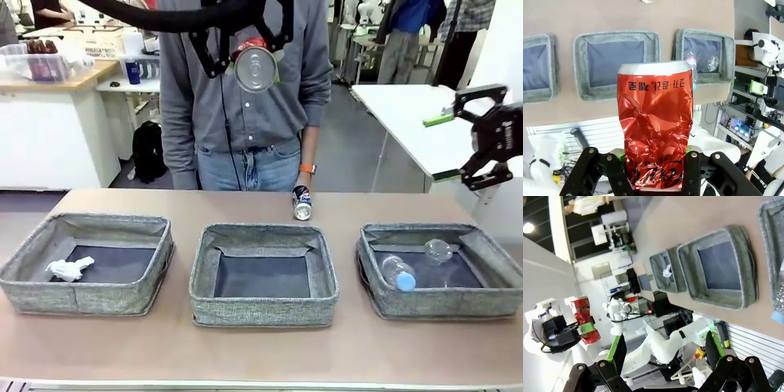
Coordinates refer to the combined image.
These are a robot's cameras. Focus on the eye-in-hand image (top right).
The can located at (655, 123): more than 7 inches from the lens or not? No
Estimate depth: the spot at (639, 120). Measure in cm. The spot at (639, 120) sits about 9.5 centimetres away.
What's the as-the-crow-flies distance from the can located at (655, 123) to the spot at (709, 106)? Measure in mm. Just about 2001 millimetres.
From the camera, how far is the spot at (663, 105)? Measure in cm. Somewhere near 9.6 centimetres.
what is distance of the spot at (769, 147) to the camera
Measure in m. The camera is 1.589 metres from the spot at (769, 147).
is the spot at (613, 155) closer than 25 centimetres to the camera Yes
